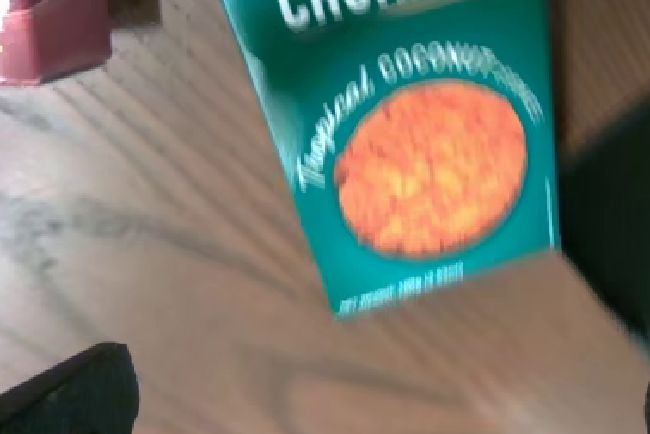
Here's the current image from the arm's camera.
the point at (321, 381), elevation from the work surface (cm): 0.0
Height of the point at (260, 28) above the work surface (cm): 4.0
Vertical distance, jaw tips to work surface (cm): 10.8
